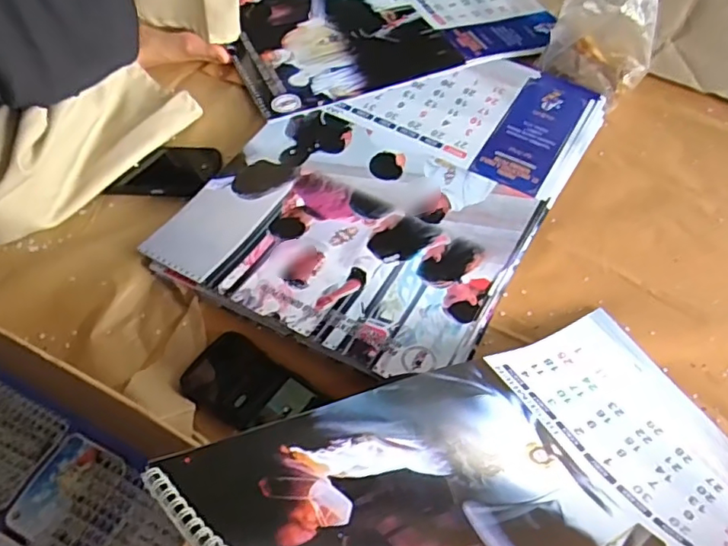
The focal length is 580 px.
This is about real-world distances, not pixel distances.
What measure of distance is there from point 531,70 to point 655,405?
53.2 centimetres

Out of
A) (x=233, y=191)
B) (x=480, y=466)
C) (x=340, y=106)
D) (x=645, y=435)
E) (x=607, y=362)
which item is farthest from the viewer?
(x=340, y=106)

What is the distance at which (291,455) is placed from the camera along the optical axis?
0.369 m

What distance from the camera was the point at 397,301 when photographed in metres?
0.653

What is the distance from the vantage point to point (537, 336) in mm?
652

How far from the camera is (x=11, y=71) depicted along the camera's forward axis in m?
0.650

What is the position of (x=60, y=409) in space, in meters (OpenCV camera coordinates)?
(-0.298, 0.136, 0.599)

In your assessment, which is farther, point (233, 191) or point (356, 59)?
point (356, 59)

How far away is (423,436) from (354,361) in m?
0.191

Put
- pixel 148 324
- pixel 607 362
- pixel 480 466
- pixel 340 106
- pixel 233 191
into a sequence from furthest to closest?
pixel 340 106 → pixel 233 191 → pixel 148 324 → pixel 607 362 → pixel 480 466

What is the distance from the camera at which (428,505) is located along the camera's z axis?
1.229 feet

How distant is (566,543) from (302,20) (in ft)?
2.806

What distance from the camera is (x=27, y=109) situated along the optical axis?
2.294 ft

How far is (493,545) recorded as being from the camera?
357 millimetres

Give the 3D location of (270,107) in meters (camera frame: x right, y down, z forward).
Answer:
(-0.129, -0.231, 0.840)

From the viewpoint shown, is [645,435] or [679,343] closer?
[645,435]

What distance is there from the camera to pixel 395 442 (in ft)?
1.340

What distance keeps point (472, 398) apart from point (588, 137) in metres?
0.505

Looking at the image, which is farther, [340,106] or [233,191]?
[340,106]

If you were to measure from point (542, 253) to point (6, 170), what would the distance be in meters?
0.620

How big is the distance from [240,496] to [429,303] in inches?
14.27

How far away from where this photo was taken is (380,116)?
815 millimetres

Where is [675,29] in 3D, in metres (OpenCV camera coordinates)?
(0.523, -0.408, 0.951)
